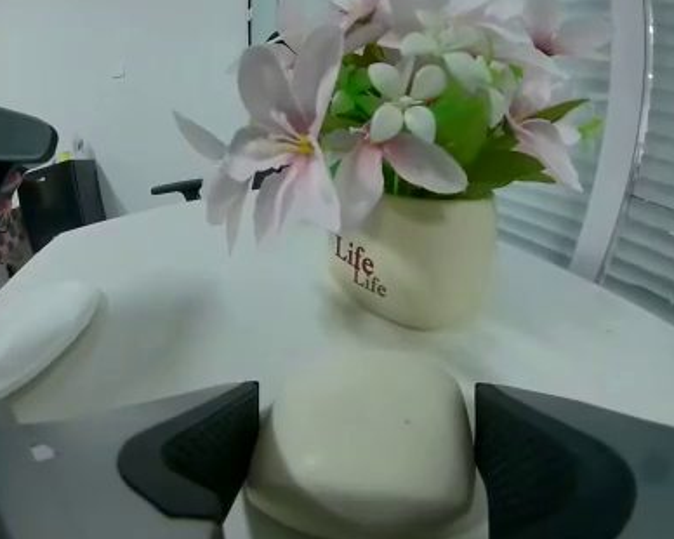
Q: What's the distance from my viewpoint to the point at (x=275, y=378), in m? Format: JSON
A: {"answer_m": 0.136}
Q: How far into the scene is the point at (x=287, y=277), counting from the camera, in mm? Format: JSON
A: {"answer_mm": 225}
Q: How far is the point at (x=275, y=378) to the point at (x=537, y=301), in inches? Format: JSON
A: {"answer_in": 7.5}
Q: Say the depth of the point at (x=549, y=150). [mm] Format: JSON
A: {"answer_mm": 86}
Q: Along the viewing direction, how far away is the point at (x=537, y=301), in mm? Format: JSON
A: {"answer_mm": 166}
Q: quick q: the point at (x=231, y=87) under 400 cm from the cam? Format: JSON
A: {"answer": true}
